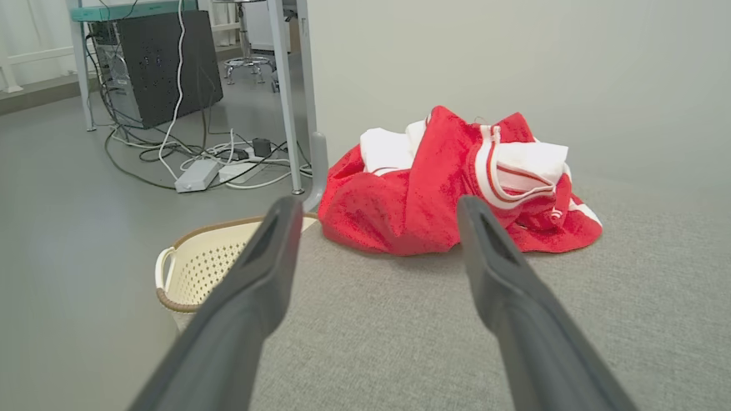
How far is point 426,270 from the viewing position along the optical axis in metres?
0.33

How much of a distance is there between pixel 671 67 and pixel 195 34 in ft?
6.19

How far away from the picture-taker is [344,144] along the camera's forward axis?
3.332 feet

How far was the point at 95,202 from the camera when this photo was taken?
129.9 cm

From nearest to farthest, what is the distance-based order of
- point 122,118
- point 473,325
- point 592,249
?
point 473,325 < point 592,249 < point 122,118

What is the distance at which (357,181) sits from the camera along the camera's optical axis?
1.202 ft

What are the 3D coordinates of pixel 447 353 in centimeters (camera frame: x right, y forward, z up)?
(5.3, 25.9, -9.7)

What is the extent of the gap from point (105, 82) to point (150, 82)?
9.16 inches

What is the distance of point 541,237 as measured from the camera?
1.134 ft

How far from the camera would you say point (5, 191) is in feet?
4.67

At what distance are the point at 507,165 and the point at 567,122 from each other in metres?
0.48

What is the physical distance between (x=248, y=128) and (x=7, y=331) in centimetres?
111.7

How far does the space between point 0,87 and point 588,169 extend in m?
3.13

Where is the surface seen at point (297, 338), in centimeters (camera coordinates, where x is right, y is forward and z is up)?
(-4.7, 28.6, -9.3)

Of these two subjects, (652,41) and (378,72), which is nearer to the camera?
(652,41)

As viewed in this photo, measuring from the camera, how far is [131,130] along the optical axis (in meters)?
1.90

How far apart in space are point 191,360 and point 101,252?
117.5cm

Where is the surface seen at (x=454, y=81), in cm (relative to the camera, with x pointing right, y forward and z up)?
(18.2, 81.8, 25.2)

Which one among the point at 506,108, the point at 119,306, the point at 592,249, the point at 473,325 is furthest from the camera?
the point at 119,306

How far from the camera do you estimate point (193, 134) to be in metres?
1.77

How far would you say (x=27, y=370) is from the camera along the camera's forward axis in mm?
732

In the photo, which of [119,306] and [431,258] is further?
[119,306]

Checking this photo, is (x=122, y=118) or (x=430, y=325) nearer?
(x=430, y=325)
